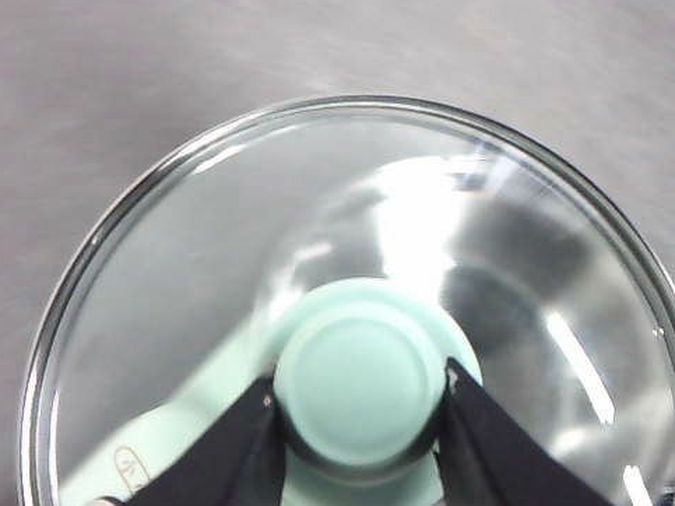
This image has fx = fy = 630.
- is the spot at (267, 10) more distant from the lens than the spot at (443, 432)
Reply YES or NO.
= YES
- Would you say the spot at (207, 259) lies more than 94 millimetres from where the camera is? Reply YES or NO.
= YES
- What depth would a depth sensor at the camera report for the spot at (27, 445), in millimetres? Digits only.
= 151
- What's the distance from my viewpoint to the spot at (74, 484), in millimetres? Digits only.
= 152
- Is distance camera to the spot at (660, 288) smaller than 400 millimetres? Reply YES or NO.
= YES
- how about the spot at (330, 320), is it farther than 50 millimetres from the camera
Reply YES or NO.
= YES
